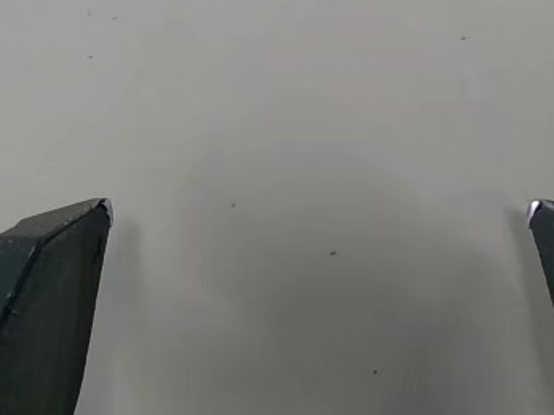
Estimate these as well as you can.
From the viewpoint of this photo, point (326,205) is 11.6cm away.
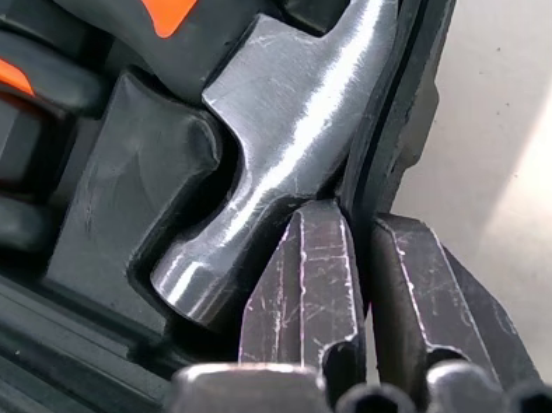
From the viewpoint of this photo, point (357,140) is 9.7cm away.
